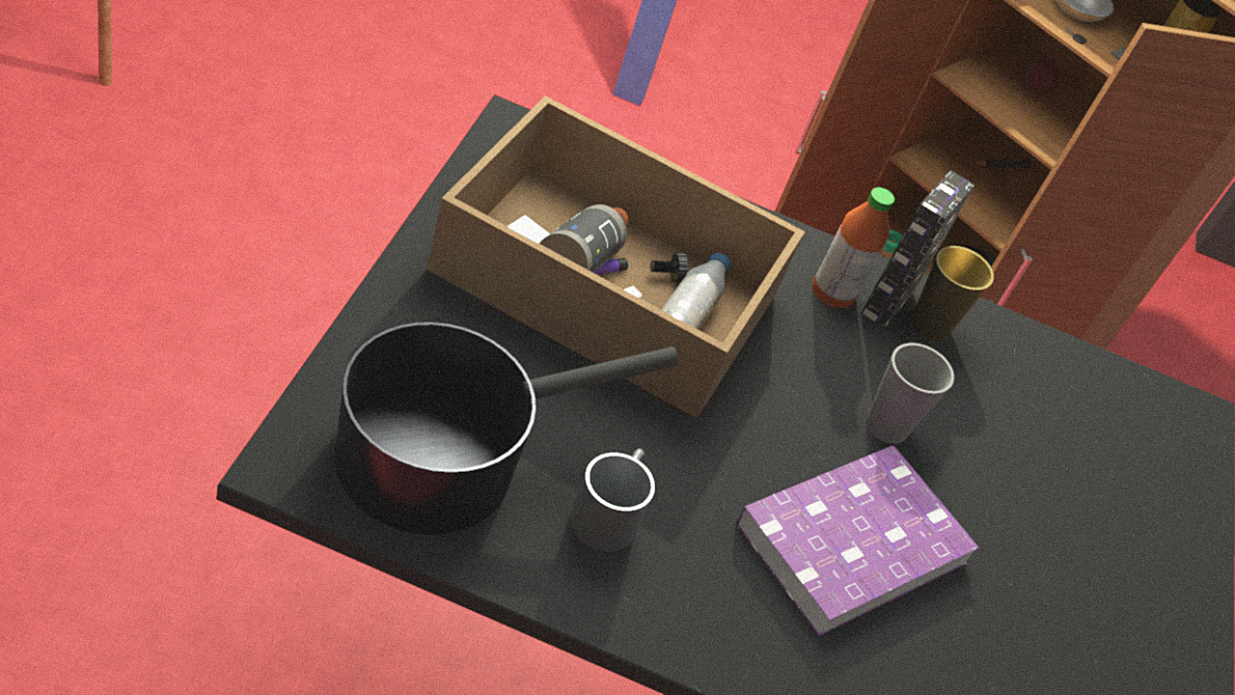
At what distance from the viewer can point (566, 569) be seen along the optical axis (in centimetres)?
150.5

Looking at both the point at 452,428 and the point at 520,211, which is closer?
the point at 452,428

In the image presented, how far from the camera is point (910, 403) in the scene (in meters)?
1.683

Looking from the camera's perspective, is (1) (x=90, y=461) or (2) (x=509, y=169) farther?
(1) (x=90, y=461)

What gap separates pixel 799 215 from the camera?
2960 mm

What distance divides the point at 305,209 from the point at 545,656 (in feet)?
3.827

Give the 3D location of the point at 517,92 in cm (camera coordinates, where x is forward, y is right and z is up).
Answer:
(354.9, -24.9, 63.7)

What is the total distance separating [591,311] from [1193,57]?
1.215 metres

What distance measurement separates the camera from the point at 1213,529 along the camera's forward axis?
5.874ft

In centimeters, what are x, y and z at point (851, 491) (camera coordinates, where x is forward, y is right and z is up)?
(163.4, 26.9, -16.6)

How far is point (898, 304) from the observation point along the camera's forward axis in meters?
1.875

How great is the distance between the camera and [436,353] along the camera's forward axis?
5.145 ft

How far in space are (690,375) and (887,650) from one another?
379 mm

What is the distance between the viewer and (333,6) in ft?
11.797

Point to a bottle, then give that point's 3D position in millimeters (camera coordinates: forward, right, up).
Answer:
[590,236], at (1718, -33, 134)

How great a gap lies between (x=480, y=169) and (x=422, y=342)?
0.271m

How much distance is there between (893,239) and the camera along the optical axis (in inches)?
124.10

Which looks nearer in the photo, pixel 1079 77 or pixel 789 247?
pixel 789 247

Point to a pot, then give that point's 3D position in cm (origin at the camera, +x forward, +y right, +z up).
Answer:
(445, 423), at (159.1, -19.3, -8.5)
